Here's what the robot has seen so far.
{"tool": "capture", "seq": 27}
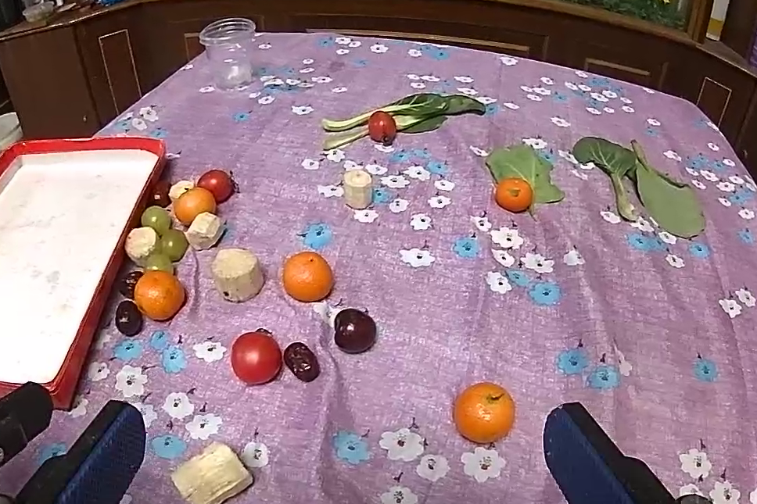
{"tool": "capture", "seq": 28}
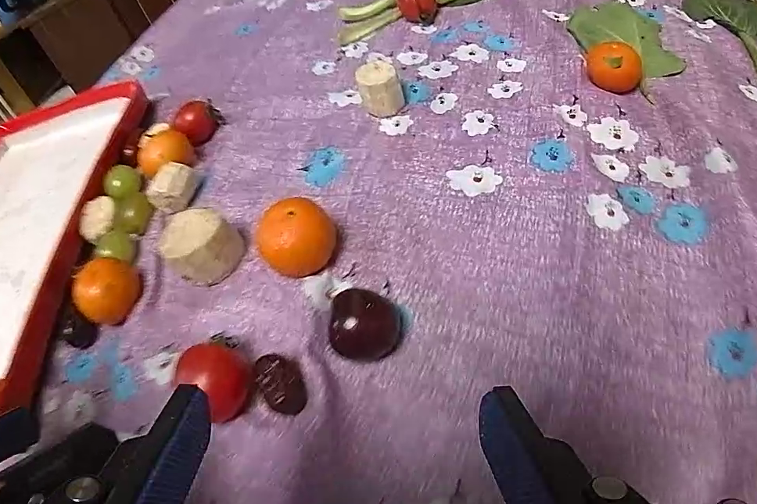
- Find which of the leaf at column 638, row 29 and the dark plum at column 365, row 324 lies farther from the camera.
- the leaf
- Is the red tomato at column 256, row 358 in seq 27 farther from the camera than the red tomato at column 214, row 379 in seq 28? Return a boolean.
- true
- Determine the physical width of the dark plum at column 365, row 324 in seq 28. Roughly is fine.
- 3 centimetres
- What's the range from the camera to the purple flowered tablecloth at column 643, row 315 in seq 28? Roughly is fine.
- 16 centimetres
